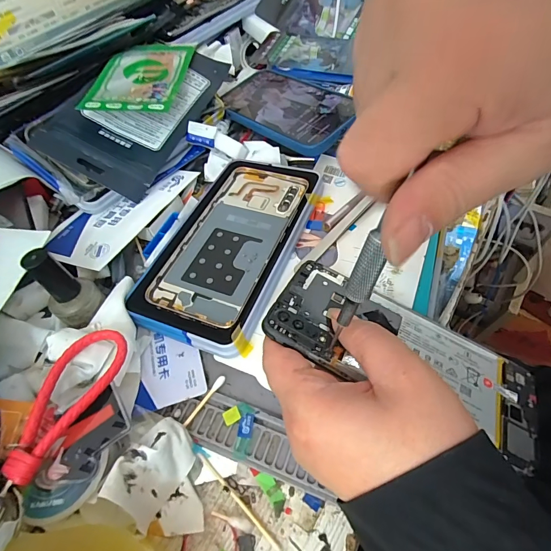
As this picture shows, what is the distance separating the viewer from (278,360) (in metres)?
0.191

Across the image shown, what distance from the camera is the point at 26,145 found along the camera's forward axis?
0.300 metres

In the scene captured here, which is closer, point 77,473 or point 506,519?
point 506,519

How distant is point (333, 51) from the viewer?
1.400ft

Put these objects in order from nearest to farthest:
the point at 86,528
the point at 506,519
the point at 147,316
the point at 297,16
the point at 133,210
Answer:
the point at 506,519 < the point at 86,528 < the point at 147,316 < the point at 133,210 < the point at 297,16

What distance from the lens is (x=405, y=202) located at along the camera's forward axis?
113mm

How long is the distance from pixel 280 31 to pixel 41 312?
0.432 metres

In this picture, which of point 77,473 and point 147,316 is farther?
point 147,316

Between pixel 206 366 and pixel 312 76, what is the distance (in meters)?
0.346

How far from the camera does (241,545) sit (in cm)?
19.2

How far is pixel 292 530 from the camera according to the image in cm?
19.6

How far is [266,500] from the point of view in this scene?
20.5 cm

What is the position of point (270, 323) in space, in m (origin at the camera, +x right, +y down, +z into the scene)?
(-0.003, 0.028, 0.206)

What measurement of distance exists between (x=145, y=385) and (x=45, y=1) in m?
0.428

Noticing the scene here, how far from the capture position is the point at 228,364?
24.4cm

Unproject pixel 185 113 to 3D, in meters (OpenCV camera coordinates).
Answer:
(-0.090, -0.161, 0.356)

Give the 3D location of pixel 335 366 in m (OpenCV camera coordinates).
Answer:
(0.033, 0.050, 0.197)

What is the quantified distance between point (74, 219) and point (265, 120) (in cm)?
20.5

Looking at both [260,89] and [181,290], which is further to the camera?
[260,89]

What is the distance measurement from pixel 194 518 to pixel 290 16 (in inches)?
21.32

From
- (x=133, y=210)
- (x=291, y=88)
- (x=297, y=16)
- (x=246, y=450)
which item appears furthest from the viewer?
(x=297, y=16)

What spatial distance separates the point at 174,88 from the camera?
340 mm

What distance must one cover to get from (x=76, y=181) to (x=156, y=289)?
0.126 meters
